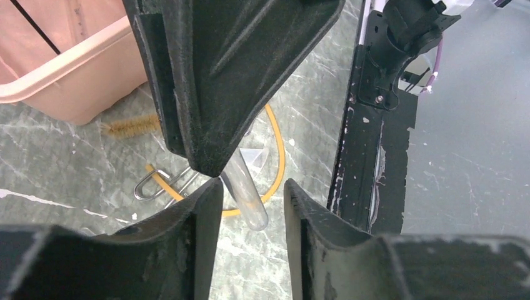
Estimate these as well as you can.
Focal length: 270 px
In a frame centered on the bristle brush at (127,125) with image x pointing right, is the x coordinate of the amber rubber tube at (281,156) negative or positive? positive
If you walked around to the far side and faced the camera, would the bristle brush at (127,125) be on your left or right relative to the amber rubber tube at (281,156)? right
